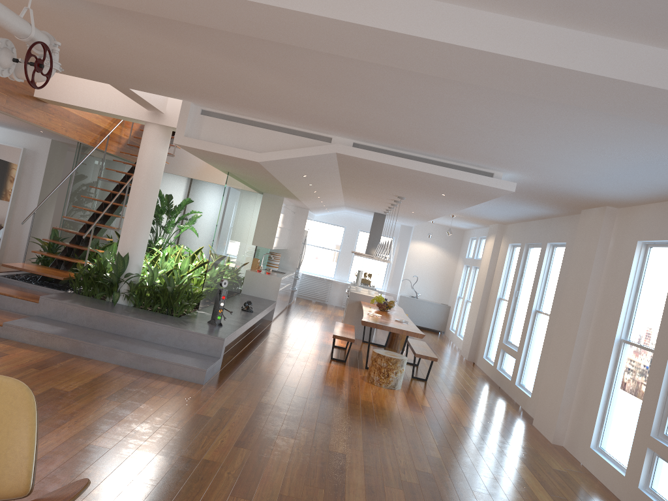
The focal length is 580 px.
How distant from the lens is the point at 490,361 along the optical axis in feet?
33.5

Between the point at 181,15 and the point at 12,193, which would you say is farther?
the point at 12,193

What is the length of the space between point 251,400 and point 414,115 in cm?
307

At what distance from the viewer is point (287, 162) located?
5971mm

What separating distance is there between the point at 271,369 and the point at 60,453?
3.50 metres

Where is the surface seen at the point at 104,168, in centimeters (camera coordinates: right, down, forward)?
(-377, -135, 952)

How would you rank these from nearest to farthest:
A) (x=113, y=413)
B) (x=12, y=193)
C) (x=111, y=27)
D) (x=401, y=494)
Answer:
(x=111, y=27), (x=401, y=494), (x=113, y=413), (x=12, y=193)

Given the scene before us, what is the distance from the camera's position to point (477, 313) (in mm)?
11152

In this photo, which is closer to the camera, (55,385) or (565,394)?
(55,385)

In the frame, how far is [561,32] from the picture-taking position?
256 cm

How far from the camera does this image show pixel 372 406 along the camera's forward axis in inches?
248

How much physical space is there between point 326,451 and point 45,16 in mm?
3776

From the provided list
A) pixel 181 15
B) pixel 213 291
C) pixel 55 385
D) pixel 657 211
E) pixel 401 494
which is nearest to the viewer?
pixel 181 15

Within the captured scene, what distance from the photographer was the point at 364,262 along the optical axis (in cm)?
1575

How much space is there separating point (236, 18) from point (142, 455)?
279cm

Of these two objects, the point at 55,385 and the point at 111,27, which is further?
the point at 55,385

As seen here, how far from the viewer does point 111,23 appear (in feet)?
12.1

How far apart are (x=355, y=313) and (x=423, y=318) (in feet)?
14.2

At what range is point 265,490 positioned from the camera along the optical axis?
146 inches

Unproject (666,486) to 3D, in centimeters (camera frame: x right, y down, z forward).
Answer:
(264, 188, 459)

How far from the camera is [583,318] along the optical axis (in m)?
6.41

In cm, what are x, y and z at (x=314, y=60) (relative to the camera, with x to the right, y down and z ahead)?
(-12, -116, 354)

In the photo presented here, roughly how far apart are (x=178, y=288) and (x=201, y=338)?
94cm
